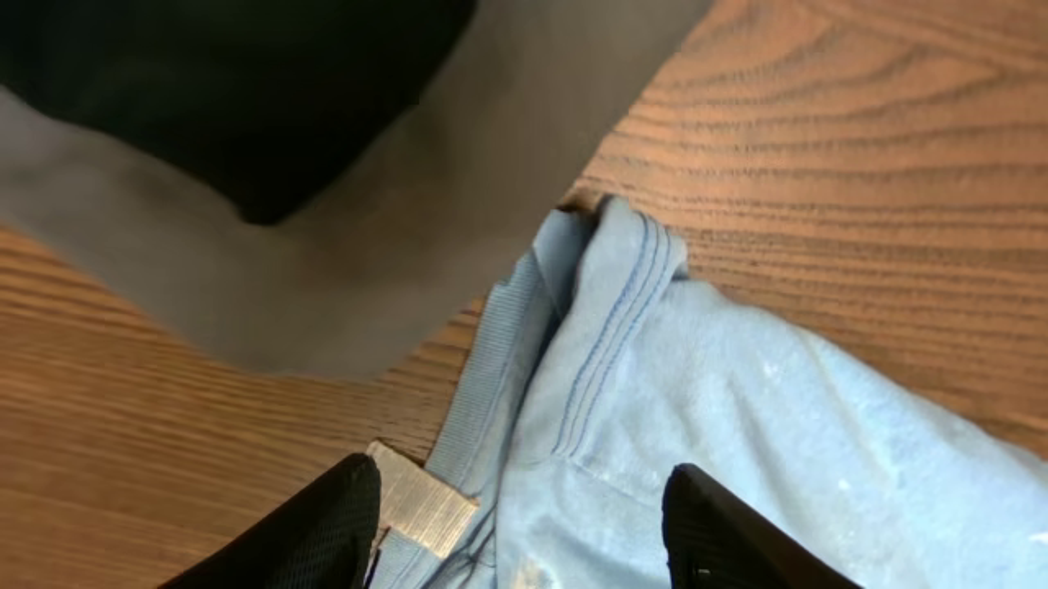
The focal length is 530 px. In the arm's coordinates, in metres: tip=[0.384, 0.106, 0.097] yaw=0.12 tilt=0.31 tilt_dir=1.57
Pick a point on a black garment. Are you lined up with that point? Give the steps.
Black garment: at (252, 89)
Where the gripper would land: (512, 344)
Offset right in the picture ≈ -0.056 m
Offset up in the picture ≈ 0.072 m
Picture right, in the arm's axes = (cos(yaw), sin(yaw)) = (cos(0.12), sin(0.12)) = (0.993, 0.120)
Picture up, in the arm's axes = (-sin(yaw), cos(yaw)) = (-0.120, 0.993)
Move = offset right × picture right + offset up × picture up = -0.056 × (0.993, 0.120) + 0.072 × (-0.120, 0.993) = (-0.064, 0.065) m
New position = tip + move = (0.384, 0.106) + (-0.064, 0.065) = (0.320, 0.171) m
Distance to move = √((-0.064)² + 0.065²) = 0.091 m
Lined up (within 0.02 m)? 0.091 ≥ 0.02, so no
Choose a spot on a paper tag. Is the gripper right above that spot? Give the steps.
Paper tag: at (423, 509)
Where the gripper would land: (512, 344)
Offset right in the picture ≈ -0.034 m
Offset up in the picture ≈ -0.066 m
Picture right, in the arm's axes = (cos(yaw), sin(yaw)) = (cos(0.12), sin(0.12)) = (0.993, 0.120)
Picture up, in the arm's axes = (-sin(yaw), cos(yaw)) = (-0.120, 0.993)
Move = offset right × picture right + offset up × picture up = -0.034 × (0.993, 0.120) + (-0.066) × (-0.120, 0.993) = (-0.026, -0.070) m
New position = tip + move = (0.384, 0.106) + (-0.026, -0.070) = (0.358, 0.036) m
Distance to move = √((-0.026)² + (-0.070)²) = 0.075 m
Lined up (within 0.02 m)? 0.075 ≥ 0.02, so no
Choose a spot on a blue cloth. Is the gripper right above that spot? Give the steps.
Blue cloth: at (634, 377)
Where the gripper would land: (512, 344)
Offset right in the picture ≈ 0.044 m
Offset up in the picture ≈ -0.010 m
Picture right, in the arm's axes = (cos(yaw), sin(yaw)) = (cos(0.12), sin(0.12)) = (0.993, 0.120)
Picture up, in the arm's axes = (-sin(yaw), cos(yaw)) = (-0.120, 0.993)
Move = offset right × picture right + offset up × picture up = 0.044 × (0.993, 0.120) + (-0.010) × (-0.120, 0.993) = (0.045, -0.005) m
New position = tip + move = (0.384, 0.106) + (0.045, -0.005) = (0.429, 0.101) m
Distance to move = √(0.045² + (-0.005)²) = 0.045 m
Lined up (within 0.02 m)? 0.045 ≥ 0.02, so no
